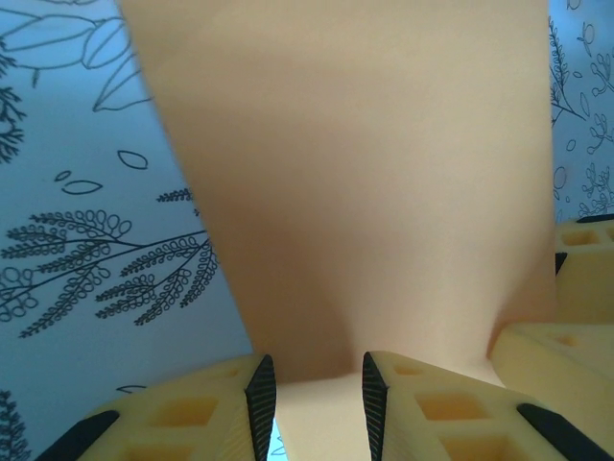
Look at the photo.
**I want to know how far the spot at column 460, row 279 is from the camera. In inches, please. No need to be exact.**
Roughly 4 inches from the viewpoint.

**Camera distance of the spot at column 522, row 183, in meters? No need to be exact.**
It's 0.12 meters away.

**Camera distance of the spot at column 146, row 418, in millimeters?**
Maybe 61 millimeters.

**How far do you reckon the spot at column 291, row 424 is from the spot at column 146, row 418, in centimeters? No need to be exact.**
About 5 centimeters.

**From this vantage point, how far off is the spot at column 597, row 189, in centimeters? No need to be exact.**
The depth is 16 centimeters.

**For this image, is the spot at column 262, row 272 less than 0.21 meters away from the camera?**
Yes.

